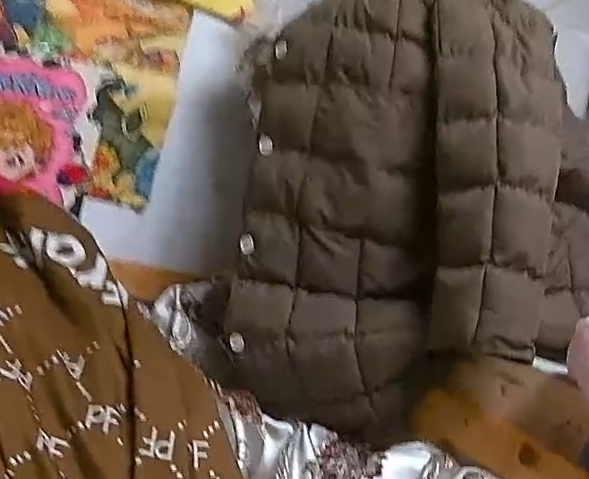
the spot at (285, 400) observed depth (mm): 859
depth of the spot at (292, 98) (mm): 920
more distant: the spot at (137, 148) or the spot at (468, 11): spot at (137, 148)
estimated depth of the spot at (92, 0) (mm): 1029
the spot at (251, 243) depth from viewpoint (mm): 928
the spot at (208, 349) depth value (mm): 964
